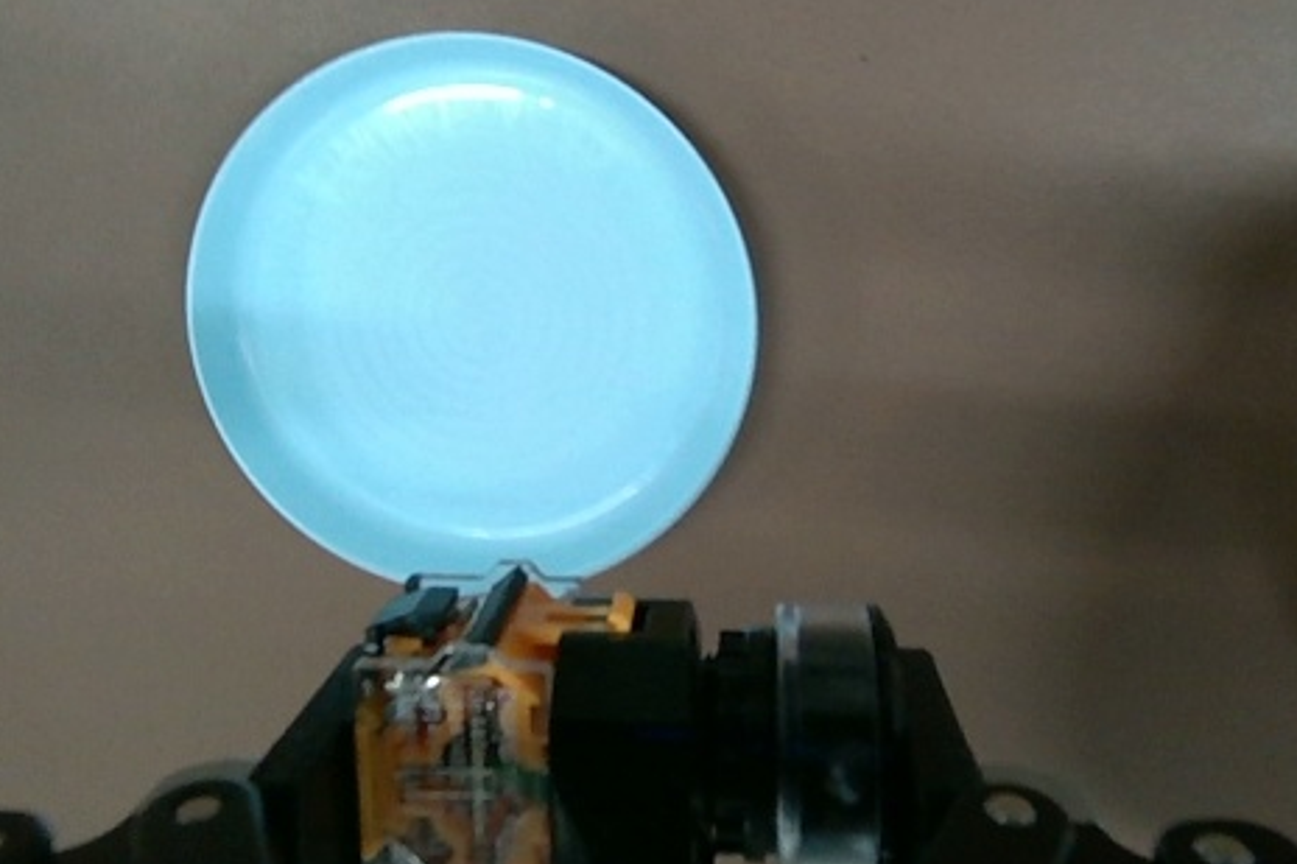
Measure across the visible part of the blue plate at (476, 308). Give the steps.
Actual size ≈ 18.4 cm
Edges: (188, 309), (752, 301)
Size in the image = √((752 − 188)² + (309 − 301)²) = 564 px
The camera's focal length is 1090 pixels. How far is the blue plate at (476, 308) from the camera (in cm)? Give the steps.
Distance from the camera = focal length × actual size ÷ size in the image = 1090 × 18.4 ÷ 564 = 35.6 cm
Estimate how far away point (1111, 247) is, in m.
0.361
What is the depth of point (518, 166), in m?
0.349
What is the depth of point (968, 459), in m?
0.377
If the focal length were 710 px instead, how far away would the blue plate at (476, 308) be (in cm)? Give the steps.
Distance from the camera = focal length × actual size ÷ size in the image = 710 × 18.4 ÷ 564 = 23.2 cm
